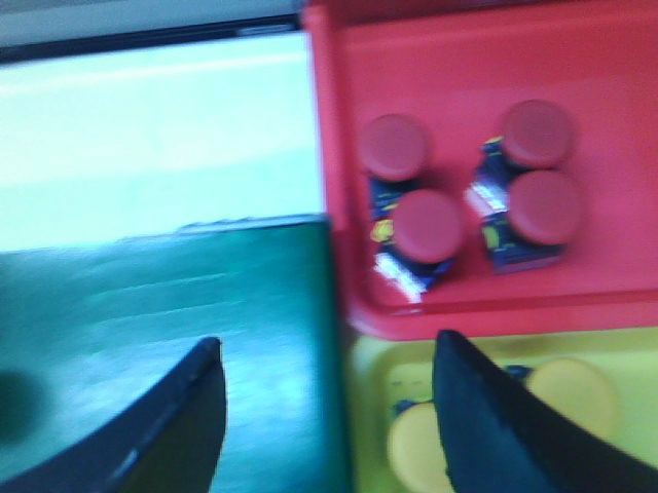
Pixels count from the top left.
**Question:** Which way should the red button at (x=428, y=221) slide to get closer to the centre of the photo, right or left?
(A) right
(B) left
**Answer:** B

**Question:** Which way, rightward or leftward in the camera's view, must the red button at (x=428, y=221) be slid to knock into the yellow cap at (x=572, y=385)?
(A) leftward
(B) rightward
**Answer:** B

